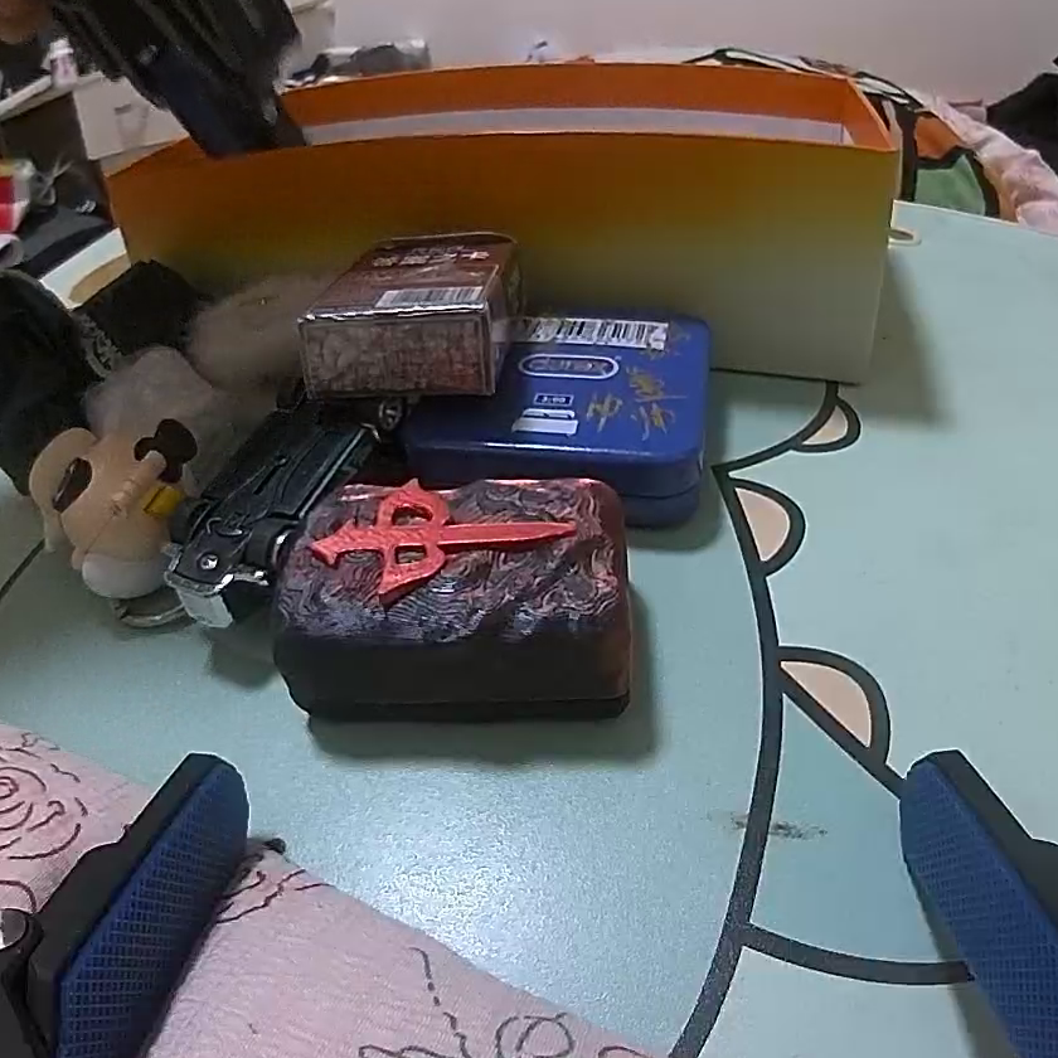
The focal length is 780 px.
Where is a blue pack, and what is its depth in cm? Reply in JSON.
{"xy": [598, 396], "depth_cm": 16.4}
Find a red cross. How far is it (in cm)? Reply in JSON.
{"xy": [409, 515], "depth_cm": 13.3}
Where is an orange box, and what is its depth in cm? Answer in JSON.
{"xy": [724, 197], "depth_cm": 17.0}
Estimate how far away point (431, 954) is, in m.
0.098
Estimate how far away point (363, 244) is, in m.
0.205
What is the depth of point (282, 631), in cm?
12.3
